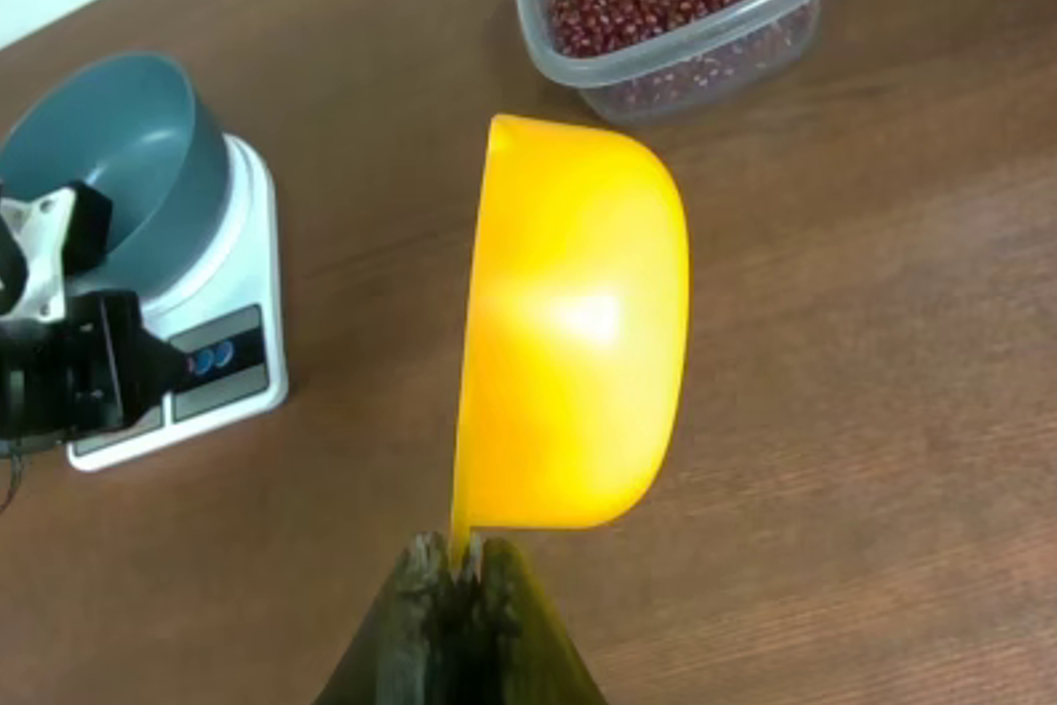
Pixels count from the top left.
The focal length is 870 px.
Would the yellow scoop go between two walls 1 cm apart? True or false?
Answer:
false
In the real world, how long is the yellow scoop? Roughly is fine.
Answer:
5 cm
Estimate the distance from the camera to the yellow scoop. Roughly is fine.
Answer:
10 cm
